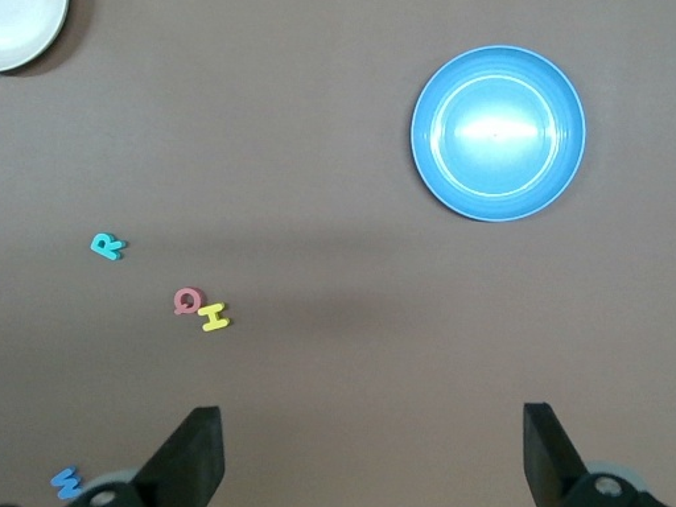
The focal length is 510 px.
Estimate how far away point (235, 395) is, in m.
0.64
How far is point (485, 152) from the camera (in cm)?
59.9
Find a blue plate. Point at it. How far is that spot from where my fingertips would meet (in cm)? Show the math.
Where the fingertips would meet: pixel (374, 411), depth ≈ 16.4 cm
Blue plate: pixel (498, 124), depth ≈ 59.5 cm
Forward = object depth - fingertip depth = 59.5 - 16.4 = 43.1 cm
Right of the fingertips ≈ 11.6 cm
Down from the fingertips ≈ -17.7 cm
Distance = √(forward² + right² + down²) = √(43.1² + 11.6² + (-17.7)²) = 48.0 cm
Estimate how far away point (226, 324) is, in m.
0.63
